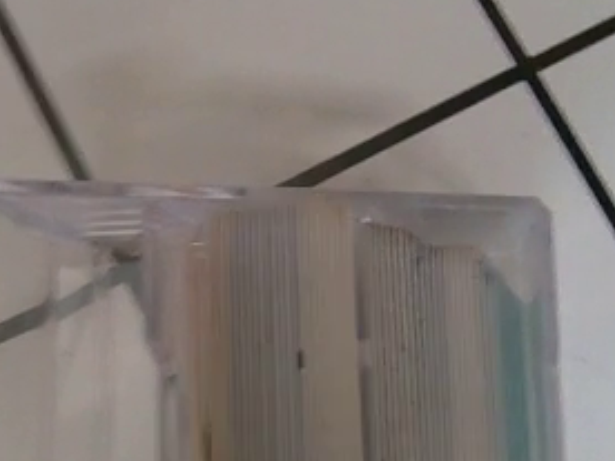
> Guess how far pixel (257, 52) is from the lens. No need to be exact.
20 cm or so.
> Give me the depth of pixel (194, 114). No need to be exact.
About 19 cm from the camera.
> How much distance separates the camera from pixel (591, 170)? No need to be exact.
Looks like 21 cm.
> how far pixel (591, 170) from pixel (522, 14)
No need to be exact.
Close to 4 cm.
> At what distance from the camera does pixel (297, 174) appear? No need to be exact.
Close to 20 cm.
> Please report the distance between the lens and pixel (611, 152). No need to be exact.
Roughly 21 cm.
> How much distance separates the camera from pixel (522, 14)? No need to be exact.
That's 21 cm.
